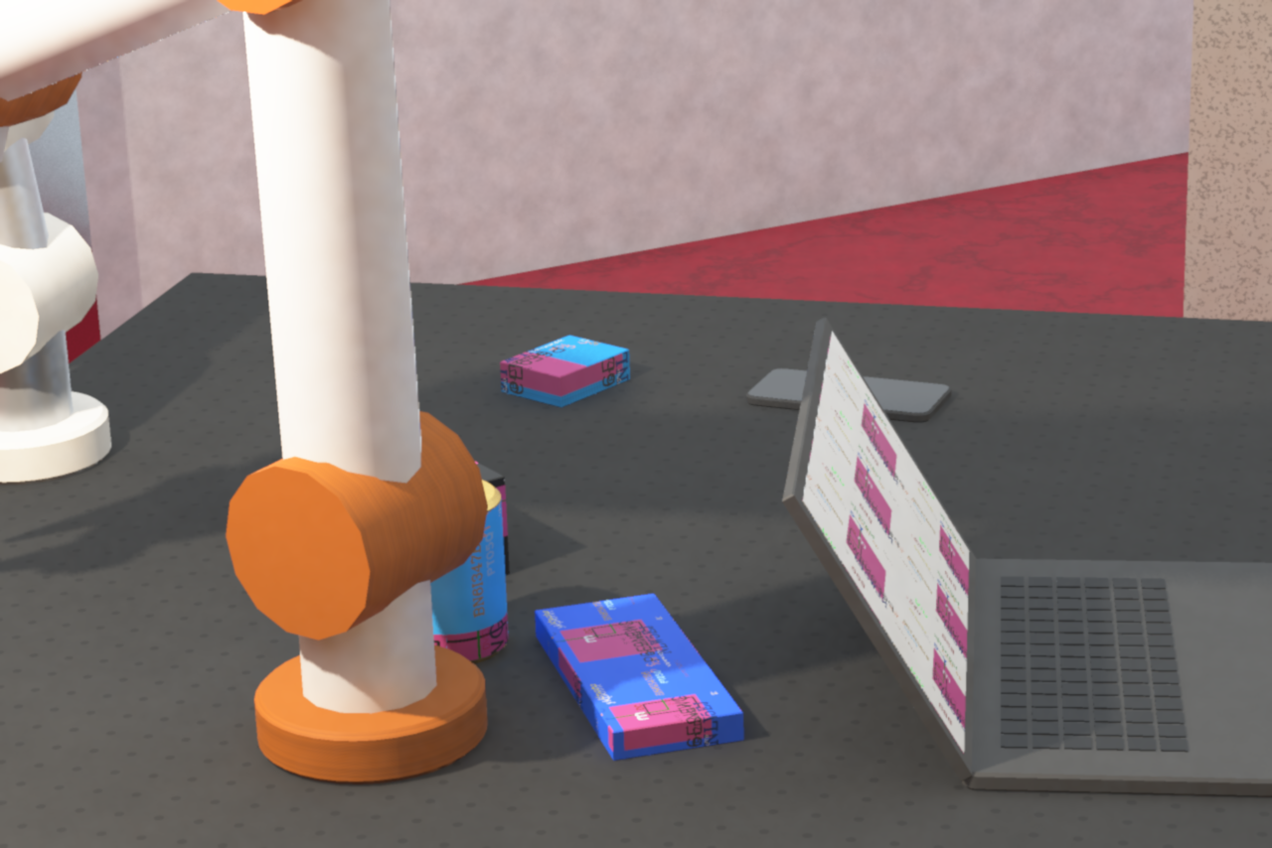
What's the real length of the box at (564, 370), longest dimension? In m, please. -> 0.10 metres
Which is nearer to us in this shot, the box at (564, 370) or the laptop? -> the laptop
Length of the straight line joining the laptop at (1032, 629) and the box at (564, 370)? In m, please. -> 0.61 metres
